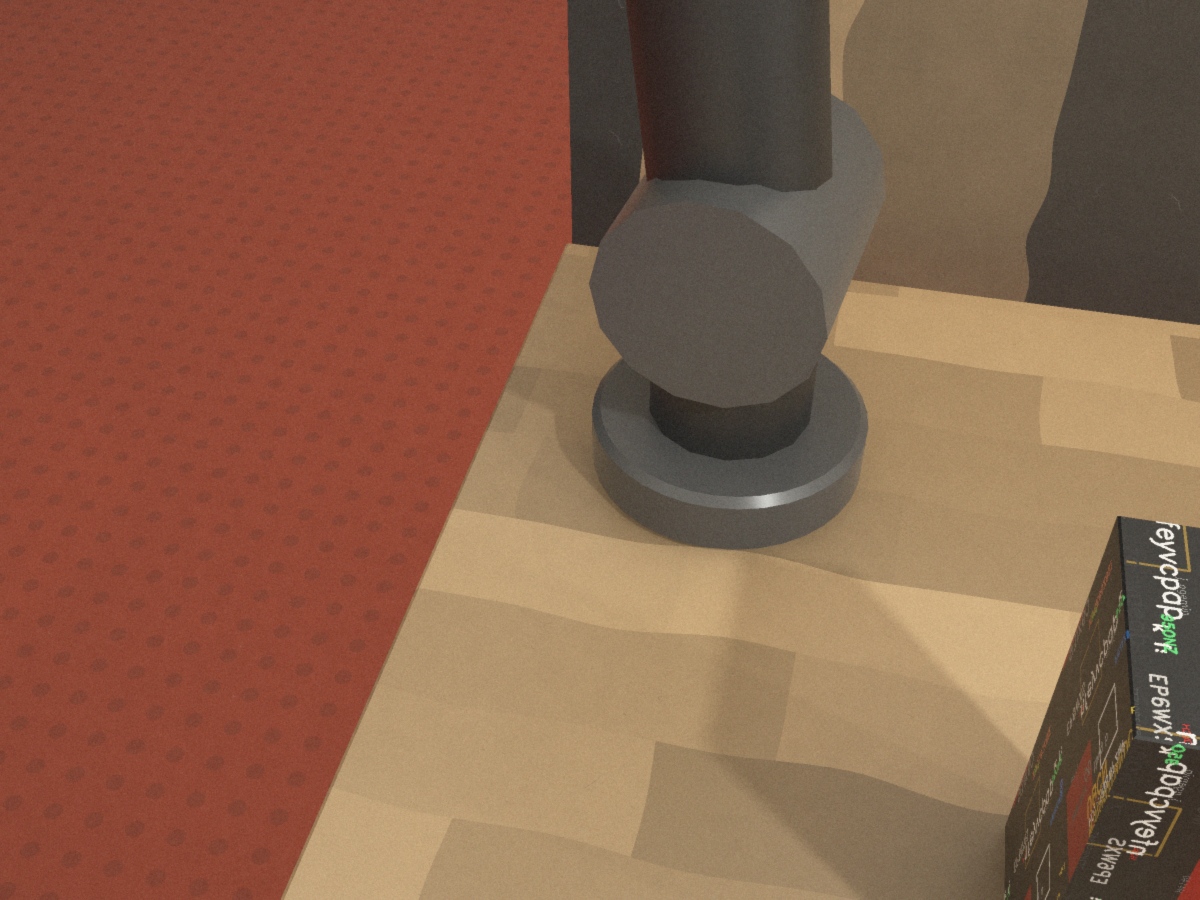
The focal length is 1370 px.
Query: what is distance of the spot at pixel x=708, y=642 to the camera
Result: 61 centimeters
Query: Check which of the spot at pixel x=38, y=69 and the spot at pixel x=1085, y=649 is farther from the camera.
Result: the spot at pixel x=38, y=69
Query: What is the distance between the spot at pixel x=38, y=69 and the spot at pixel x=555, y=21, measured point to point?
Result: 108 centimeters
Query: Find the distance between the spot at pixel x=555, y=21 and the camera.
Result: 297 centimeters
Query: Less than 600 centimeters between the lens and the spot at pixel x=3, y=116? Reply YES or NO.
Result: YES
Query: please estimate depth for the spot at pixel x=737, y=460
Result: 65 centimeters
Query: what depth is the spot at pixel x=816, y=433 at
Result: 66 centimeters
